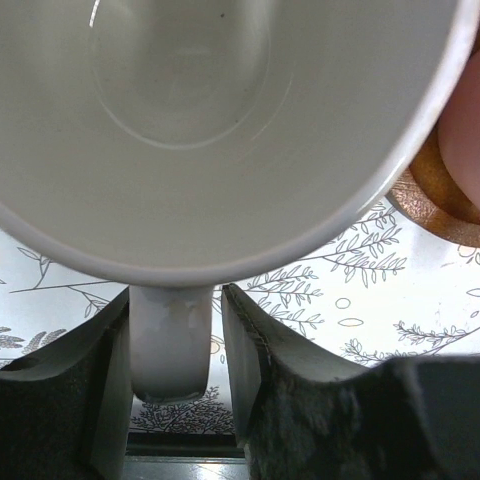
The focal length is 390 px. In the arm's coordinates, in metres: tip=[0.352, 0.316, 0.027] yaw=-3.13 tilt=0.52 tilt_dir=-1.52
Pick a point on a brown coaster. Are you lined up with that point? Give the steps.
Brown coaster: at (426, 194)
Where the gripper would land: (182, 293)
Offset right in the picture ~ 0.090 m
Offset up in the picture ~ 0.037 m
Picture right, in the arm's axes = (cos(yaw), sin(yaw)) = (cos(-3.13), sin(-3.13)) = (-1.000, -0.012)
Picture up, in the arm's axes = (-sin(yaw), cos(yaw)) = (0.012, -1.000)
Move = offset right * picture right + offset up * picture up = 0.090 * (-1.000, -0.012) + 0.037 * (0.012, -1.000) = (-0.090, -0.038) m
Target = tip + move = (0.352, 0.316) + (-0.090, -0.038) = (0.262, 0.278) m
Length of the move = sqrt((-0.090)**2 + (-0.038)**2) = 0.098 m
Lined up (within 0.02 m)? 0.098 >= 0.02, so no
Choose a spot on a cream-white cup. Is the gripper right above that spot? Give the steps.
Cream-white cup: at (175, 147)
Where the gripper would land: (182, 293)
Offset right in the picture ~ -0.001 m
Offset up in the picture ~ 0.055 m
Picture right, in the arm's axes = (cos(yaw), sin(yaw)) = (cos(-3.13), sin(-3.13)) = (-1.000, -0.012)
Picture up, in the arm's axes = (-sin(yaw), cos(yaw)) = (0.012, -1.000)
Move = offset right * picture right + offset up * picture up = -0.001 * (-1.000, -0.012) + 0.055 * (0.012, -1.000) = (0.002, -0.055) m
Target = tip + move = (0.352, 0.316) + (0.002, -0.055) = (0.354, 0.261) m
Length of the move = sqrt(0.002**2 + (-0.055)**2) = 0.055 m
Lined up (within 0.02 m)? 0.055 >= 0.02, so no
